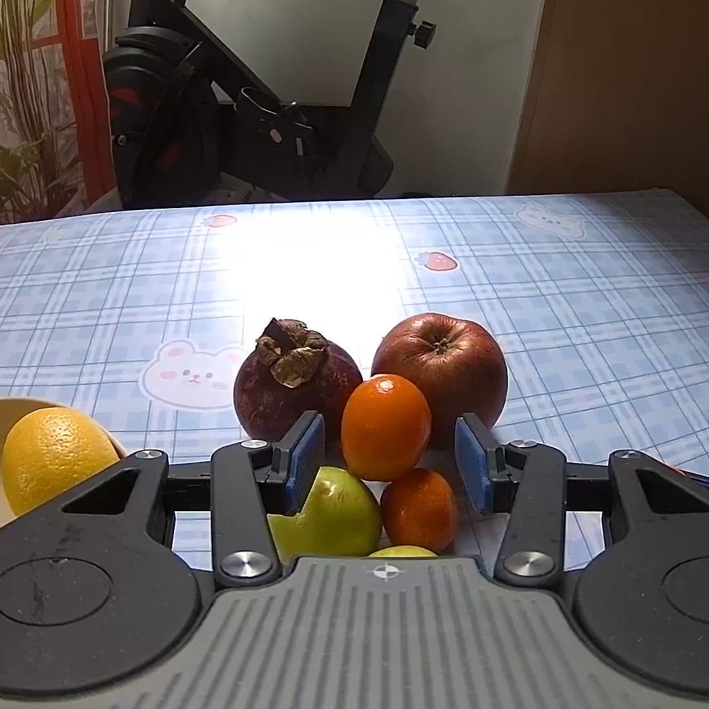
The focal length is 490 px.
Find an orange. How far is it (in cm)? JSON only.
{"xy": [388, 420], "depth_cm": 17.8}
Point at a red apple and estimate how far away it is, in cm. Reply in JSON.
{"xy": [455, 362], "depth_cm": 20.5}
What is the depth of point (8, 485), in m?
0.143
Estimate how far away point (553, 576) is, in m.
0.057
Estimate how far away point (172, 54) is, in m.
0.875
